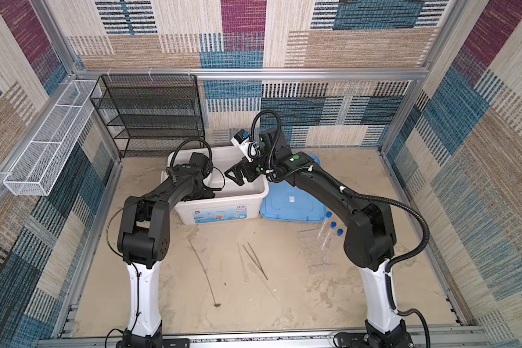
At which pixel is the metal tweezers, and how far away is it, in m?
(259, 266), 0.901 m
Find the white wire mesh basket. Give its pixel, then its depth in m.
(37, 173), 0.711 m
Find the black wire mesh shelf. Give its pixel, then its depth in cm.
(140, 112), 110.9 cm
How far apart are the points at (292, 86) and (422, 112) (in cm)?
48.5
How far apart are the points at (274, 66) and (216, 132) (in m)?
0.370
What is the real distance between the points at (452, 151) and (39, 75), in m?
1.271
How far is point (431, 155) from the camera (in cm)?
98.4
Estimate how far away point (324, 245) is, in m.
0.907
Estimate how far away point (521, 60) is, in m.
0.657
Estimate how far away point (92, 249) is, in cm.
97.7
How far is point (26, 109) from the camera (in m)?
0.750
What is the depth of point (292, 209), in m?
1.043
